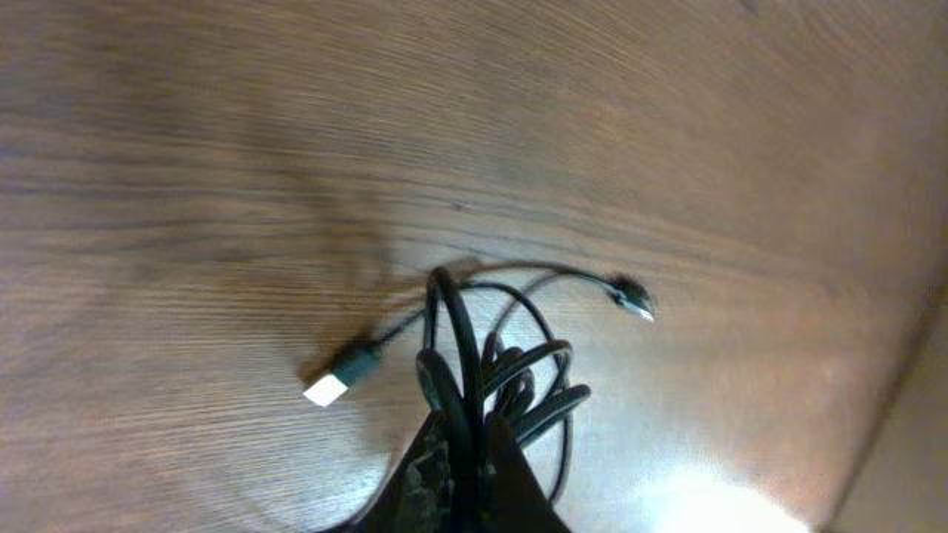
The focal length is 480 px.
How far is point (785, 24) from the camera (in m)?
0.28
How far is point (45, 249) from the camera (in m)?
0.13
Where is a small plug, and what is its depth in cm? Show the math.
Position in the image: (353, 364)
Opposite edges: (307, 398), (377, 344)
Size in pixels = sqrt((377 - 307)^2 + (398 - 344)^2) = 88 px
Actual size: about 3.4 cm
Distance from the camera = focal length * actual size / size in pixels = 480 * 3.4 / 88 = 18.5 cm
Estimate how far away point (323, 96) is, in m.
0.16
